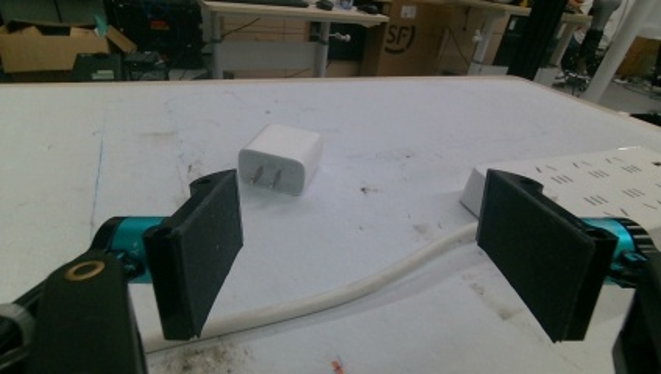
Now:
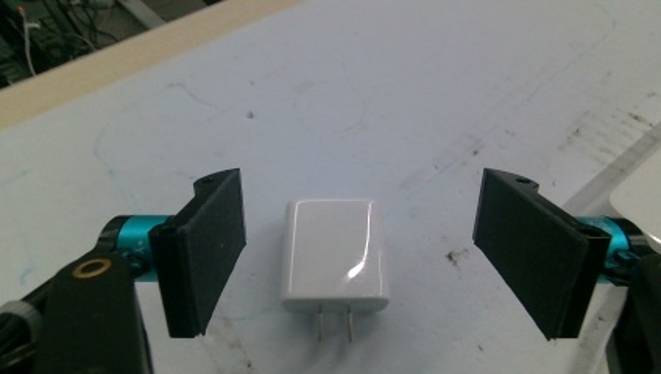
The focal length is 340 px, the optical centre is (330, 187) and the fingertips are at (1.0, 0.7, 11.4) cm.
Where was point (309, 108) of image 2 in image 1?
[307, 117]
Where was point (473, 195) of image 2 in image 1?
[395, 171]
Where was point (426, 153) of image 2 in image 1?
[373, 149]
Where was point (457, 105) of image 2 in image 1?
[407, 137]
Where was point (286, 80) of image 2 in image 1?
[298, 105]
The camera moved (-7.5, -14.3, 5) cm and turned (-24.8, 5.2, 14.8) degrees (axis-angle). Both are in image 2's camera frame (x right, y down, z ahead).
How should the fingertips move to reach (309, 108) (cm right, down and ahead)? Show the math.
Match in image 1: (307, 117)
Lens distortion: small
Without the rotation = (307, 117) rotated by (24.8, -5.2, -14.8) degrees = (224, -49)
Disparity in y = -49 - 108 = -157 px
Pixels from centre = -49 - 187 = -236 px
Depth = (focal length × move down - pixels from centre × move ahead) / disparity = (340 × (-14.3) - (-236) × 5) / (-157) = (-4862 - (-1180)) / (-157) = -3682 / (-157) = 23.5 cm
Right of the camera = (x - centre x) × depth / focal length = (309 - 330) × 23.5 / 340 = -1.5 cm
Down from the camera = (y - centre y) × depth / focal length = (108 - 187) × 23.5 / 340 = -5.5 cm
From the fingertips = (right, down, depth) - fingertips = (-1.5, -5.5, 23.5) - (1.0, 0.7, 11.4) = (-2.5, -6.2, 12.1) cm
Would closing now pinch that exact spot? no
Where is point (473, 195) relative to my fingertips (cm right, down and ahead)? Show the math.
Match in image 1: (395, 171)
Lens distortion: small
Without the rotation = (395, 171) rotated by (24.8, -5.2, -14.8) degrees = (342, -2)
Disparity in y = -2 - 195 = -197 px
Pixels from centre = -2 - 187 = -189 px
Depth = (focal length × move down - pixels from centre × move ahead) / disparity = (340 × (-14.3) - (-189) × 5) / (-197) = (-4862 - (-945)) / (-197) = -3917 / (-197) = 19.9 cm
Right of the camera = (x - centre x) × depth / focal length = (473 - 330) × 19.9 / 340 = 8.4 cm
Down from the camera = (y - centre y) × depth / focal length = (195 - 187) × 19.9 / 340 = 0.5 cm
From the fingertips = (right, down, depth) - fingertips = (8.4, 0.5, 19.9) - (1.0, 0.7, 11.4) = (7.4, -0.2, 8.5) cm
Would closing now pinch that exact spot? no
